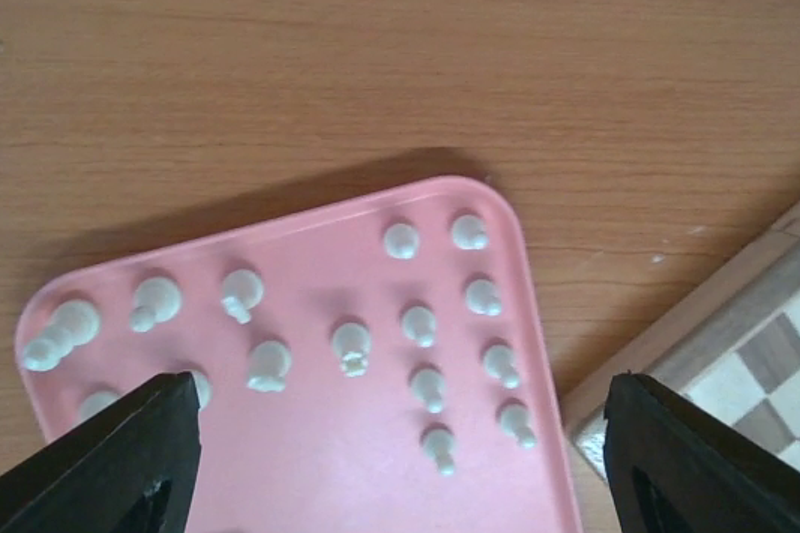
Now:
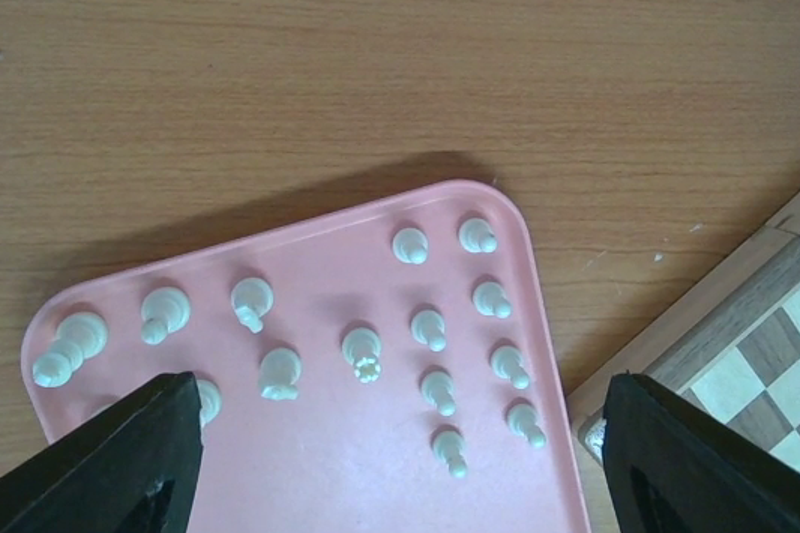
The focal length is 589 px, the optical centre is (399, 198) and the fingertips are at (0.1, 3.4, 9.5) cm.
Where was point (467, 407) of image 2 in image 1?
[458, 405]
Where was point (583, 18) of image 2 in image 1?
[580, 15]
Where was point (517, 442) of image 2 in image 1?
[508, 442]
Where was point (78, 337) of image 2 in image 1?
[71, 323]
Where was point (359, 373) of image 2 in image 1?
[346, 367]
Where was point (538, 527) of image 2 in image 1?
[529, 528]
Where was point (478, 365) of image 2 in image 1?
[469, 363]
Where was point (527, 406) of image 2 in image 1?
[519, 406]
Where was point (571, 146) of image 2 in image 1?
[567, 144]
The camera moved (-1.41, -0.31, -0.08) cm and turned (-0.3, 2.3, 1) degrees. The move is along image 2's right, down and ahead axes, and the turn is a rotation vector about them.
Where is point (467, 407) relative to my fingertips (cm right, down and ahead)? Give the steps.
Same point in image 1: (458, 405)
Lens distortion: small
With the camera's turn undone = (458, 405) rotated by (0.3, -2.3, -1) degrees = (438, 400)
Parallax in x = 438 - 467 = -29 px
Pixels from centre = 438 - 399 = 39 px
Depth = (focal length * move right - pixels from centre * move ahead) / parallax = (589 * (-1.41) - 39 * (-0.08)) / (-29) = (-830.49 - (-3.12)) / (-29) = -827.37 / (-29) = 28.5 cm
Right of the camera = (x - centre x) * depth / focal length = (467 - 399) * 28.5 / 589 = 3.3 cm
Down from the camera = (y - centre y) * depth / focal length = (407 - 198) * 28.5 / 589 = 10.1 cm
From the fingertips = (right, down, depth) - fingertips = (3.3, 10.1, 28.5) - (0.1, 3.4, 9.5) = (3.2, 6.7, 19.0) cm
Between the fingers? no
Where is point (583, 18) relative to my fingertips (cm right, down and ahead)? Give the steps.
Same point in image 1: (580, 15)
Lens distortion: small
With the camera's turn undone = (580, 15) rotated by (0.3, -2.3, -1) degrees = (552, 11)
Parallax in x = 552 - 583 = -31 px
Pixels from centre = 552 - 399 = 153 px
Depth = (focal length * move right - pixels from centre * move ahead) / parallax = (589 * (-1.41) - 153 * (-0.08)) / (-31) = (-830.49 - (-12.24)) / (-31) = -818.25 / (-31) = 26.4 cm
Right of the camera = (x - centre x) * depth / focal length = (583 - 399) * 26.4 / 589 = 8.2 cm
Down from the camera = (y - centre y) * depth / focal length = (18 - 198) * 26.4 / 589 = -8.1 cm
From the fingertips = (right, down, depth) - fingertips = (8.2, -8.1, 26.4) - (0.1, 3.4, 9.5) = (8.1, -11.5, 16.9) cm
Between the fingers? no
